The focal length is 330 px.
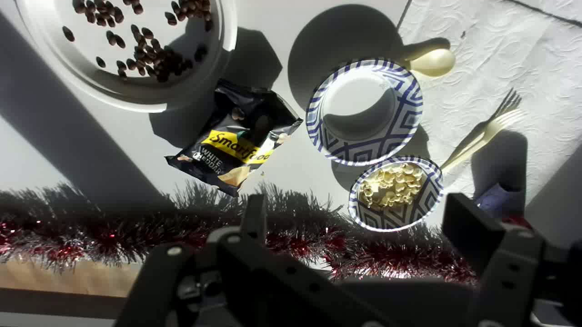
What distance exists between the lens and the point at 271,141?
41.4 cm

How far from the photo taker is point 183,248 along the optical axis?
0.11 m

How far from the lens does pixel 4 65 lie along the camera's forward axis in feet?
1.35

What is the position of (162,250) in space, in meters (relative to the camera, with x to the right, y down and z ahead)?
(-0.042, 0.027, 0.107)

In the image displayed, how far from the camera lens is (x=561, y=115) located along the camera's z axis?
47.9cm

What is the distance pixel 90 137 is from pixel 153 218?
6.41 inches

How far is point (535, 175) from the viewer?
0.54 meters

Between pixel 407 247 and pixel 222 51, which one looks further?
pixel 407 247

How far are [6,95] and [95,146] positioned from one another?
0.12 metres

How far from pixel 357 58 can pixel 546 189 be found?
0.41 m

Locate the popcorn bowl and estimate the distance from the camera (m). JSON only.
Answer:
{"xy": [391, 218], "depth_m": 0.543}

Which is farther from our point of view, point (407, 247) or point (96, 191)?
point (407, 247)

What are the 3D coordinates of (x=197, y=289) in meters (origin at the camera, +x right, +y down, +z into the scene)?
(-0.032, 0.041, 0.111)

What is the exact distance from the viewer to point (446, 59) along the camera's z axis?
16.66 inches

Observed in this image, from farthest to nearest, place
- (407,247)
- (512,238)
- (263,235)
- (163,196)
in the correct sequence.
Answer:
(407,247), (163,196), (263,235), (512,238)

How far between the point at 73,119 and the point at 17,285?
399mm

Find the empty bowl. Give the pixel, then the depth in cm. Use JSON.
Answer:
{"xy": [363, 109], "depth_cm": 45.7}

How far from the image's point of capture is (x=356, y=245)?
0.59 metres

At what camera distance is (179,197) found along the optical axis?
0.54m
